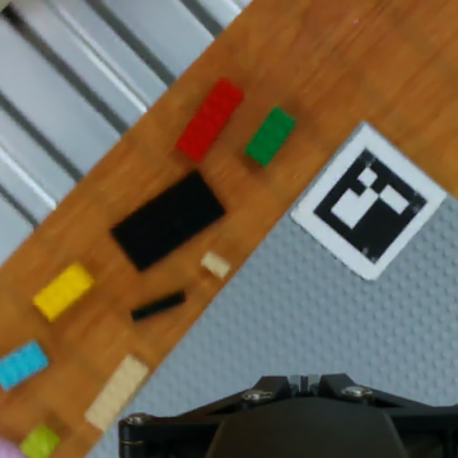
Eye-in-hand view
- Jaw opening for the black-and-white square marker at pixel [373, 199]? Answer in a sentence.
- To grasp the black-and-white square marker at pixel [373, 199], the gripper must open about 6.6cm.
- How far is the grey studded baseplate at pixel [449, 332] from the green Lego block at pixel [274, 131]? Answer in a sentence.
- Measured point to point, the grey studded baseplate at pixel [449, 332] and the green Lego block at pixel [274, 131] are 16.3cm apart.
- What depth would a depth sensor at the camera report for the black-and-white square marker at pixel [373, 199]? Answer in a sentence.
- The black-and-white square marker at pixel [373, 199] has a depth from the camera of 34.5cm.
